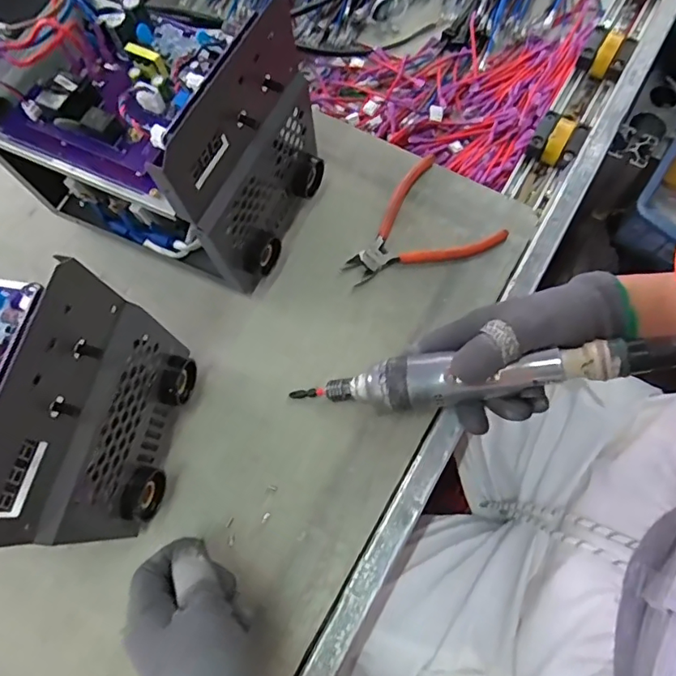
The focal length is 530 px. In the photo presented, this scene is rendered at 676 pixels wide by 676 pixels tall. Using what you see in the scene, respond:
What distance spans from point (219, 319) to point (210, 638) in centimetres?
25.5

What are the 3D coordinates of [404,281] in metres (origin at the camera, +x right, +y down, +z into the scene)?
(0.060, -0.051, 0.465)

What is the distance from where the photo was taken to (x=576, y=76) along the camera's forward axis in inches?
22.64

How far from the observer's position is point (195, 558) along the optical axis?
35.9 centimetres

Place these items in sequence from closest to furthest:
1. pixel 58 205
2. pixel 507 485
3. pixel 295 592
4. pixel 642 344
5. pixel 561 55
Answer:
pixel 642 344 < pixel 295 592 < pixel 58 205 < pixel 507 485 < pixel 561 55

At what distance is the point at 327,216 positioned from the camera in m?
0.50

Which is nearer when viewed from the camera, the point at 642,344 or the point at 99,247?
the point at 642,344

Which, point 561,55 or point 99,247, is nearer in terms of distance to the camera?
point 99,247

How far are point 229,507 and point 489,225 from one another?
334 mm

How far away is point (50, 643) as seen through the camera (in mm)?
402

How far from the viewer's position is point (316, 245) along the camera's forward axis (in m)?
0.49

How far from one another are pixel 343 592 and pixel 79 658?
195 millimetres

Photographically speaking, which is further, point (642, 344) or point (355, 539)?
point (355, 539)

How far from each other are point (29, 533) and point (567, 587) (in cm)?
36.2

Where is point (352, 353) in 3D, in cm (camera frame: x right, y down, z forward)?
(1.4, 1.3, 46.1)

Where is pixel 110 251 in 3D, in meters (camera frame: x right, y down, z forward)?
(-0.211, -0.081, 0.500)

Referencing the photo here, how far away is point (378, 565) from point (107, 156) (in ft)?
1.15

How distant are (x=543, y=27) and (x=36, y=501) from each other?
70.9cm

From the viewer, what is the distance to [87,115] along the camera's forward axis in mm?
356

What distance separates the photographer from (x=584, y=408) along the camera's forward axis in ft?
1.69

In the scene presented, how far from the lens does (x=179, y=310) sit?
49.0 cm

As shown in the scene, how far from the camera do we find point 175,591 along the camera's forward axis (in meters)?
0.35

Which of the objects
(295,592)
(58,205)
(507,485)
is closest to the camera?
(295,592)
